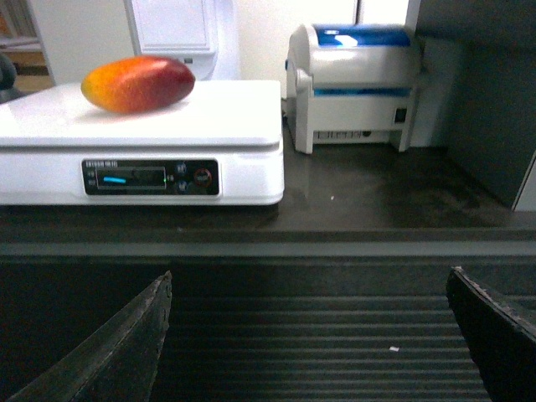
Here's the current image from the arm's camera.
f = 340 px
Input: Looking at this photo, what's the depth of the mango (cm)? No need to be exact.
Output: 36 cm
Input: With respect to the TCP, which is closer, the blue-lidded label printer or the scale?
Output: The scale
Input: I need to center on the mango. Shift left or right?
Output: Left
